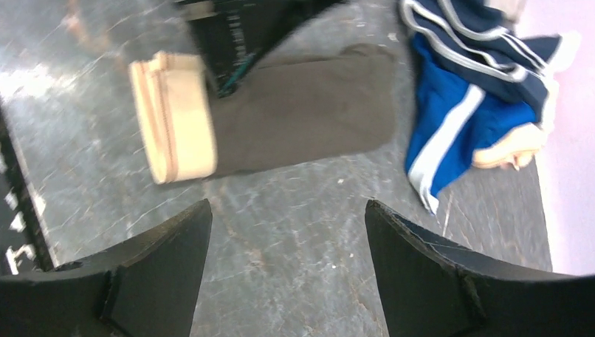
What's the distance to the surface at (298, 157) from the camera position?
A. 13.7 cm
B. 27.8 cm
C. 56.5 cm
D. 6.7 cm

B

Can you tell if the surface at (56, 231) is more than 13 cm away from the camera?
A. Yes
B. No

A

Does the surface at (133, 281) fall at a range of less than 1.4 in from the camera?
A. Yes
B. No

B

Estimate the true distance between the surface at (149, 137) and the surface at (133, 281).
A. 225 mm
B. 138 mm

B

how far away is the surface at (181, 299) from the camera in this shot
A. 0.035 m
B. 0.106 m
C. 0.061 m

B

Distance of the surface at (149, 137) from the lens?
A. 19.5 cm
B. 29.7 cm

A

